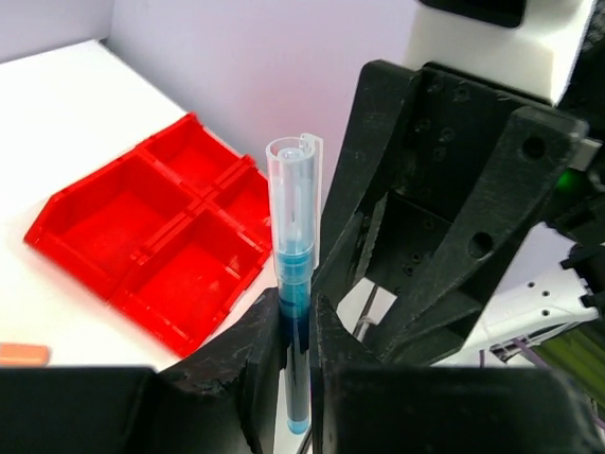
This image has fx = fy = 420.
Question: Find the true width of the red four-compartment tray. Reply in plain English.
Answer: The breadth of the red four-compartment tray is about 24.0cm.

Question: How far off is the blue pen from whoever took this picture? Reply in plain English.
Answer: The camera's distance to the blue pen comes out to 9.0cm.

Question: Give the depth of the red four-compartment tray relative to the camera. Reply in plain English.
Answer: The red four-compartment tray has a depth from the camera of 52.5cm.

